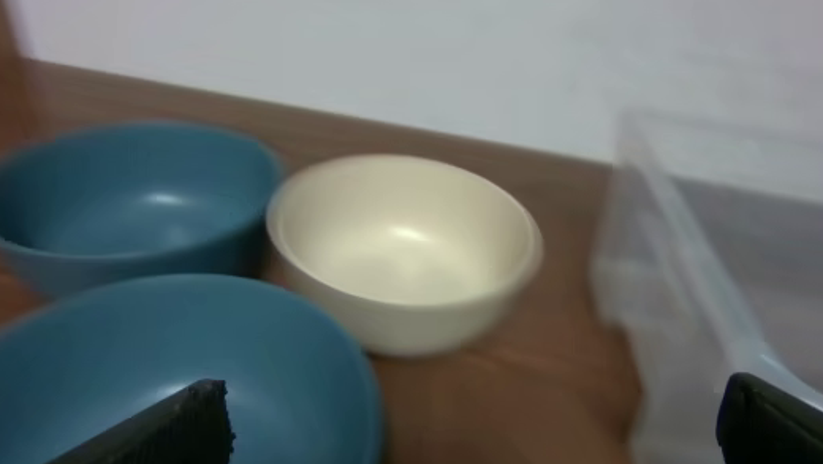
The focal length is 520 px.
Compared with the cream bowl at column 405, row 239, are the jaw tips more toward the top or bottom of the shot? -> Bottom.
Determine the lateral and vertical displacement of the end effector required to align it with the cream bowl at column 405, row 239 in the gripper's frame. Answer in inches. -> Left by 2 inches, down by 5 inches.
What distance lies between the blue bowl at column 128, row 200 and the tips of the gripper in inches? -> 15 inches.
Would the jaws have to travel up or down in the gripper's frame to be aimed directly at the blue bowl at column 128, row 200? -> Down.
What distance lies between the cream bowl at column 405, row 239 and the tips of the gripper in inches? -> 13 inches.
